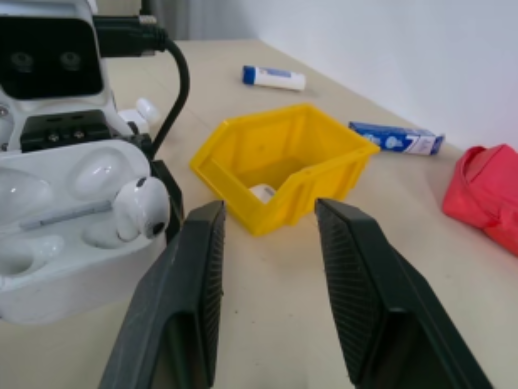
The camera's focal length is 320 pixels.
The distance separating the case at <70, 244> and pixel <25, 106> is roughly 8.7 cm.
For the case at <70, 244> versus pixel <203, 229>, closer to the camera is pixel <203, 229>.
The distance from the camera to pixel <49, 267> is 9.1 cm.
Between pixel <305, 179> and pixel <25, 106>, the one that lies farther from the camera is pixel <305, 179>.
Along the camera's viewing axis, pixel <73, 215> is 9.7 cm out.
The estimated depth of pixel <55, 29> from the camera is 12.7 cm.
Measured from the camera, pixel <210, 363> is 6.5 cm away.
